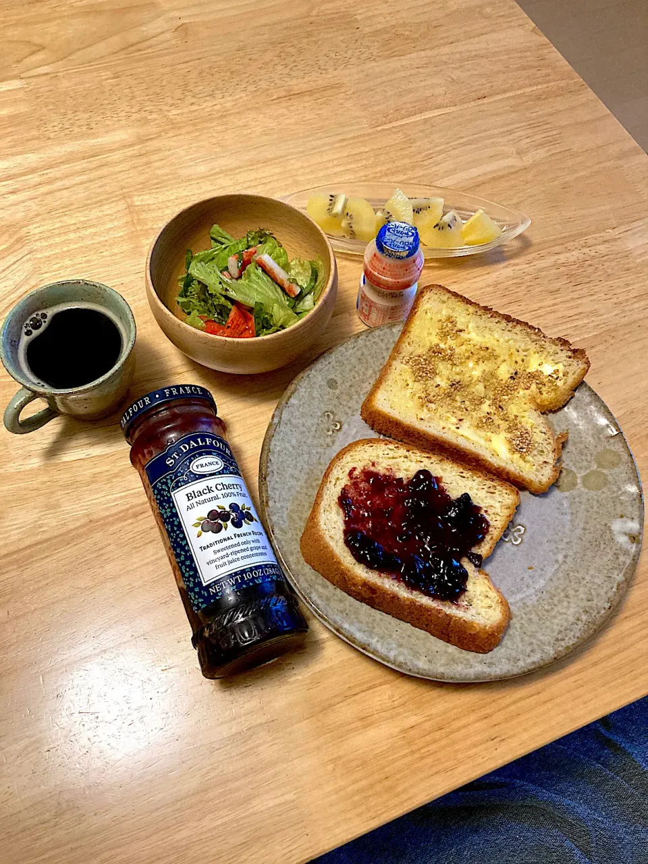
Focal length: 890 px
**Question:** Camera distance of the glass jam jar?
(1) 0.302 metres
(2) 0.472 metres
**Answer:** (2) 0.472 metres

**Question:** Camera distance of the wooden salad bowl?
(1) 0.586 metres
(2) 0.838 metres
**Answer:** (1) 0.586 metres

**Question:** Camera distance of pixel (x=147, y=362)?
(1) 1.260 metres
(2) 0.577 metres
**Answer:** (2) 0.577 metres

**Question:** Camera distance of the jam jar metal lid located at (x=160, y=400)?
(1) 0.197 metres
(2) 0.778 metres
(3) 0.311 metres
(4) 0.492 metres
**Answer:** (4) 0.492 metres

